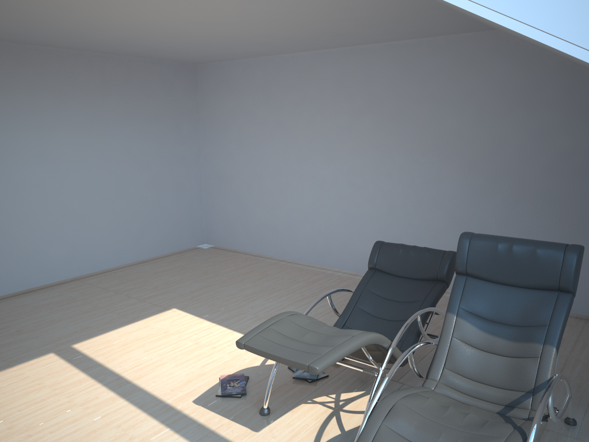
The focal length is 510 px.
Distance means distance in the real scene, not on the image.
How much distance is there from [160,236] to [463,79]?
4.83m

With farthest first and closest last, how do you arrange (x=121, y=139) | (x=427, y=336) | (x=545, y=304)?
(x=121, y=139) > (x=427, y=336) > (x=545, y=304)

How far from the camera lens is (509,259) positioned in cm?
325

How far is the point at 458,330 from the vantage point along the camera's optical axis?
3.25 meters

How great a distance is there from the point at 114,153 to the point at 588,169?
574 centimetres

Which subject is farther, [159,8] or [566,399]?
[159,8]

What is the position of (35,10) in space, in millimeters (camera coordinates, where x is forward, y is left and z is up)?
(4225, 2142, 1741)

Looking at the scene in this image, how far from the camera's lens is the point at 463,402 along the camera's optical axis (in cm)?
301

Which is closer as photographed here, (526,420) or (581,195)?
(526,420)

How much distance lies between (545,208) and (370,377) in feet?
8.91

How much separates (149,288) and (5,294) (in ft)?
5.43

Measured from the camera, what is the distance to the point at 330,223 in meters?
6.95

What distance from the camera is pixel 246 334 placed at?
319 centimetres

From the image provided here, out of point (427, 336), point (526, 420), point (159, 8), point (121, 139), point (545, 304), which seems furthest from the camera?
point (121, 139)

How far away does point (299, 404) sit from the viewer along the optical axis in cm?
369

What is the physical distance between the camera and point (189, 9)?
4.24 meters

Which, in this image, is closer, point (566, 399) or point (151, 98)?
point (566, 399)

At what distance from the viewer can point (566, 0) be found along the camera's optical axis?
48.7 inches

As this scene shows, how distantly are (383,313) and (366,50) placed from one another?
11.6 feet

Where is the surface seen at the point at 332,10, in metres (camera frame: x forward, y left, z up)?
(4.34, -0.32, 1.79)

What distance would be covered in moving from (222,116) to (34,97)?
2.68 m

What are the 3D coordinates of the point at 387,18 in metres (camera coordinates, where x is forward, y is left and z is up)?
(4.67, -0.86, 1.85)

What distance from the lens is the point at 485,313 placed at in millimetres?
3248
